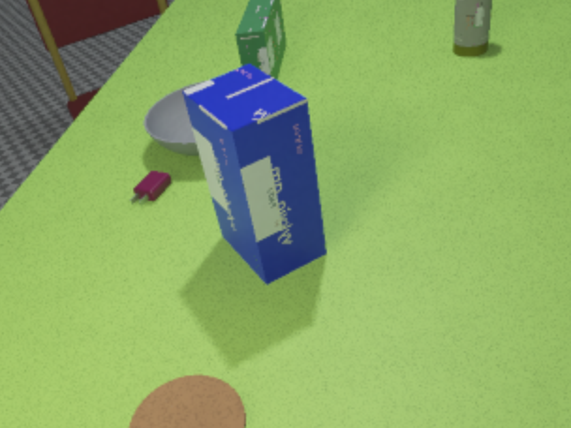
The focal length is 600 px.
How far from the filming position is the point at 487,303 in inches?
19.58

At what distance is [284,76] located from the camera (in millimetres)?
895

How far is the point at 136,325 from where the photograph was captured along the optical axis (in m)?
0.532

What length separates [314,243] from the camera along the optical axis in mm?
557

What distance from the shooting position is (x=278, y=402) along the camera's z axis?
0.445 m

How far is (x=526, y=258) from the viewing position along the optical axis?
53.2 cm

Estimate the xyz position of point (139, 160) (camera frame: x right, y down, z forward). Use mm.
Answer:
(-188, -68, 767)

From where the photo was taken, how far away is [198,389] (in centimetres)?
46.0

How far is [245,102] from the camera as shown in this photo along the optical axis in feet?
1.592

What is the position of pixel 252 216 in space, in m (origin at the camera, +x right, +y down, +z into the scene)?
(-0.029, 0.003, 0.502)

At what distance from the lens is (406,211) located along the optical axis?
608 millimetres

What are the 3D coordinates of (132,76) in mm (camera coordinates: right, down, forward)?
(-251, -222, 985)
